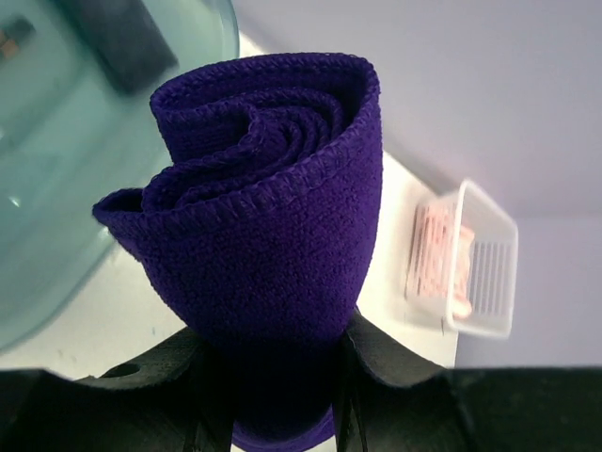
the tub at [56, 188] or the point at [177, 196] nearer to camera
the point at [177, 196]
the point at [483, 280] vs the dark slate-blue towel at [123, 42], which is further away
the point at [483, 280]
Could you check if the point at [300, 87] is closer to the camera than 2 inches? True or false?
false
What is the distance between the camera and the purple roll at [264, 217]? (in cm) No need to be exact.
6 centimetres
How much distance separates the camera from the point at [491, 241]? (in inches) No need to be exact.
35 inches
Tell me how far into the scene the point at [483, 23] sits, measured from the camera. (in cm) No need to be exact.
36 centimetres
